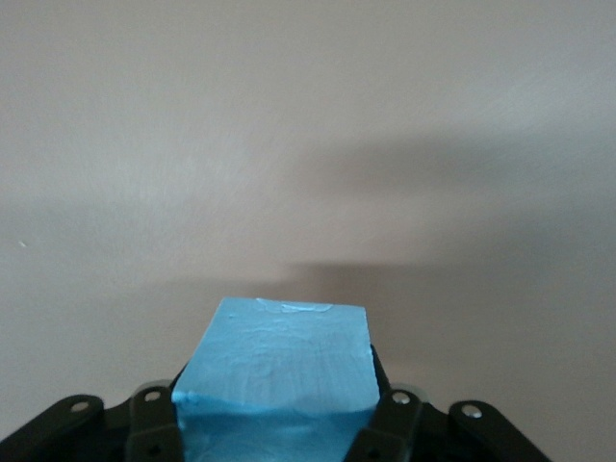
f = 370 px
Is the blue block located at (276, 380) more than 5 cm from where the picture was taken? Yes
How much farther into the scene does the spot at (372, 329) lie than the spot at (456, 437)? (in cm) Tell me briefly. Roughly 12.6 cm.
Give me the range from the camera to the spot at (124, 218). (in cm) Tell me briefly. 22.2 cm.
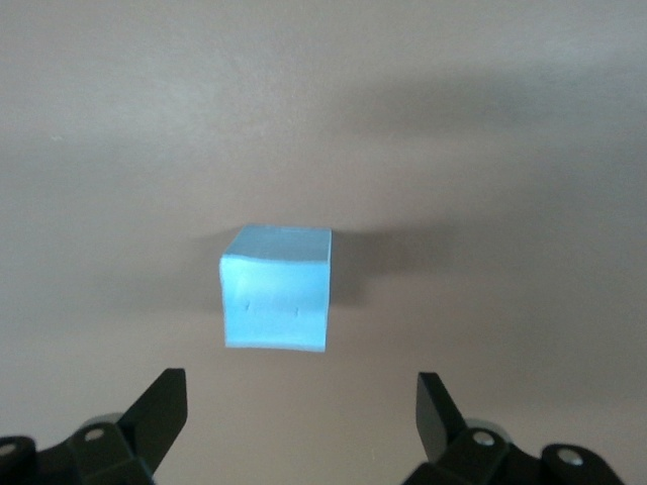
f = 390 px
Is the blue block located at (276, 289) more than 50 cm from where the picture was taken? No
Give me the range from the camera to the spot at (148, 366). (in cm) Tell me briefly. 30.6 cm.
